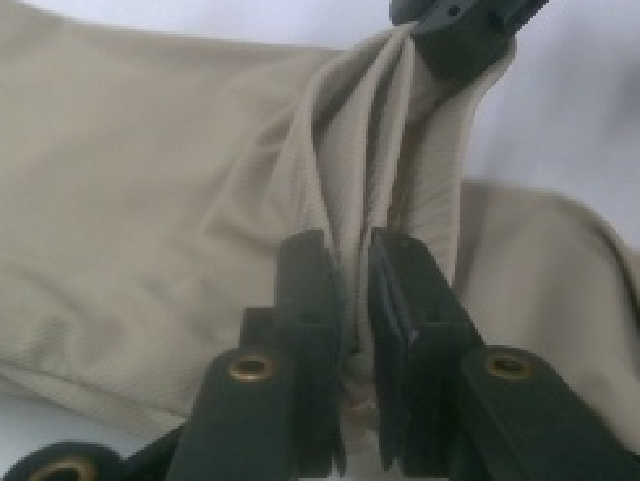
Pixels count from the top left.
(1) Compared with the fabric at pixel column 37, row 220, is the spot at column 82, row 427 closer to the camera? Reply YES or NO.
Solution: YES
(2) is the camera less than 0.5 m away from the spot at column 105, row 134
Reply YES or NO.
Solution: YES
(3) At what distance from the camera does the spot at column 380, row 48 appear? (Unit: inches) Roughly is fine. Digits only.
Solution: 6
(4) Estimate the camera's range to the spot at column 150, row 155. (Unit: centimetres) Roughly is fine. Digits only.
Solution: 21
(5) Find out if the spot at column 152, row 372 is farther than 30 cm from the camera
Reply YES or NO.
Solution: NO
